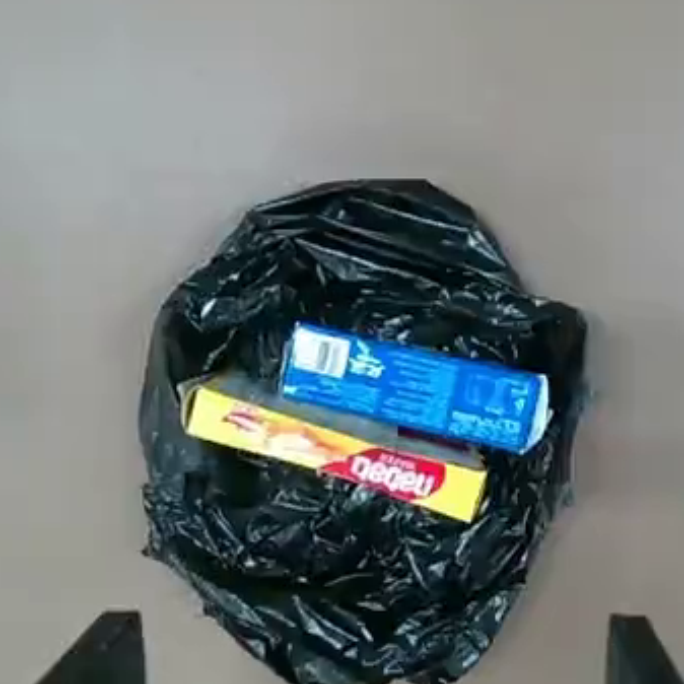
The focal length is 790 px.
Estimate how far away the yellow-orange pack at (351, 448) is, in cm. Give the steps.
Physical span ≈ 20.9 cm
Opposite edges: (182, 395), (482, 489)
Span in the image = √((482 − 182)² + (489 − 395)²) = 314 px
Distance from the camera = focal length × physical span / span in the image = 790 × 20.9 / 314 = 52.6 cm
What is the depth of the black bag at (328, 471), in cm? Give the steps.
Physical span ≈ 33.4 cm
Opposite edges: (204, 603), (516, 274)
Span in the image = √((516 − 204)² + (603 − 274)²) = 453 px
Distance from the camera = focal length × physical span / span in the image = 790 × 33.4 / 453 = 58.2 cm
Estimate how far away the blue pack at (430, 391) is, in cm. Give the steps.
Physical span ≈ 18.5 cm
Opposite edges: (284, 358), (546, 418)
Span in the image = √((546 − 284)² + (418 − 358)²) = 269 px
Distance from the camera = focal length × physical span / span in the image = 790 × 18.5 / 269 = 54.3 cm
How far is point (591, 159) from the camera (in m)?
0.576
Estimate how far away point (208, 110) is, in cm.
56.9
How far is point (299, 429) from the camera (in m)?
0.514
